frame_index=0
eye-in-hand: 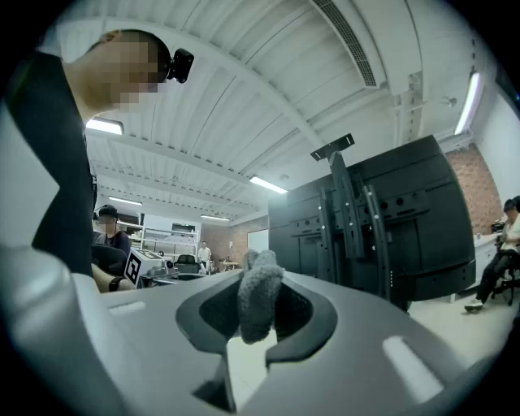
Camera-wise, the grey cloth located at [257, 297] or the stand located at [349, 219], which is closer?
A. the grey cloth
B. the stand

A

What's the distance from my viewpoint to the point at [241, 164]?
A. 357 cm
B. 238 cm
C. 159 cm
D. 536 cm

B

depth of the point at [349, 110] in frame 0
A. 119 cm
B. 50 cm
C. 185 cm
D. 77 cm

A

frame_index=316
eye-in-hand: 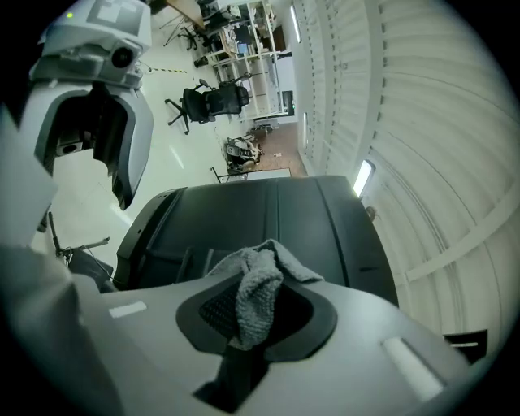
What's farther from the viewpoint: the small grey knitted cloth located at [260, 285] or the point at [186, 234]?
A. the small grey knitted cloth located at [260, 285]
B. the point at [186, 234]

B

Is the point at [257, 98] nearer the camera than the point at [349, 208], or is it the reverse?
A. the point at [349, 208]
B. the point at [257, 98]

A

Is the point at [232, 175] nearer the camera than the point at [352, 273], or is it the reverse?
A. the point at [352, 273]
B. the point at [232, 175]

A

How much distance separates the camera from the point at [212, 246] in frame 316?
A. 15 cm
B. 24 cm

B

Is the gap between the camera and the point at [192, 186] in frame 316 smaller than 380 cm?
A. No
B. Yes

B

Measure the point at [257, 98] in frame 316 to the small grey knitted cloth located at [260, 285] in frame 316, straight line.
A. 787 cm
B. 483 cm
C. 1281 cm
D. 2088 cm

B

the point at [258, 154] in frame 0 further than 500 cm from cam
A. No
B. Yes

A

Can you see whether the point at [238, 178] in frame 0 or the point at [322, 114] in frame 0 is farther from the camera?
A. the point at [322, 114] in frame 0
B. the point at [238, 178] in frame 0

B

